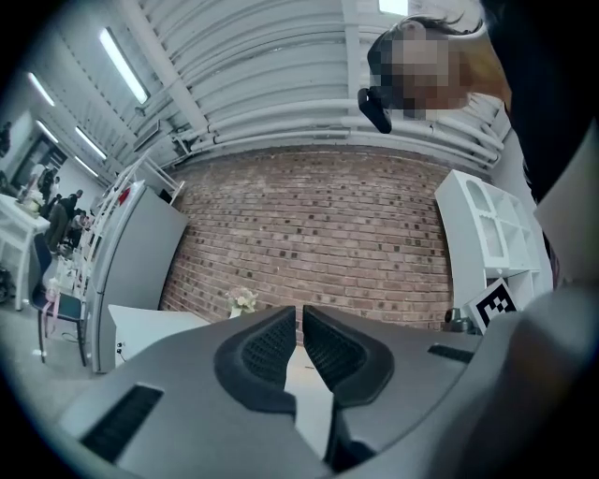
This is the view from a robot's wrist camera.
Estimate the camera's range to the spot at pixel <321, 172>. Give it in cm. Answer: The depth is 122.2 centimeters.
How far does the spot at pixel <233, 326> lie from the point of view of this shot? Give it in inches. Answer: Estimated at 2.7 inches.
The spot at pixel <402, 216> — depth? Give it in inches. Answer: It's 36.4 inches away.
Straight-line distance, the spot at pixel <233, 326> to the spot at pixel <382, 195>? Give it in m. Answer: About 1.258 meters, straight-line.
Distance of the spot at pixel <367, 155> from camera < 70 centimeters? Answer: no
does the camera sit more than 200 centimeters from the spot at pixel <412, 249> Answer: no
